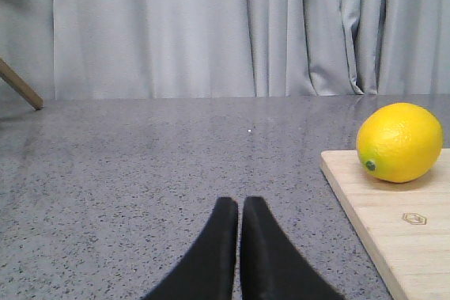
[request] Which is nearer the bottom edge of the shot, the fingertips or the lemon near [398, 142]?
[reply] the fingertips
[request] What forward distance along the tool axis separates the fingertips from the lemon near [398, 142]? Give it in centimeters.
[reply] 19.7 cm
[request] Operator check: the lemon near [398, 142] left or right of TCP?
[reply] right
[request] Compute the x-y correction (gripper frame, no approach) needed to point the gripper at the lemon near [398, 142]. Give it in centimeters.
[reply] right by 13.4 cm / down by 6.4 cm
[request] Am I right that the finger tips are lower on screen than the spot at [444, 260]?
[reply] no
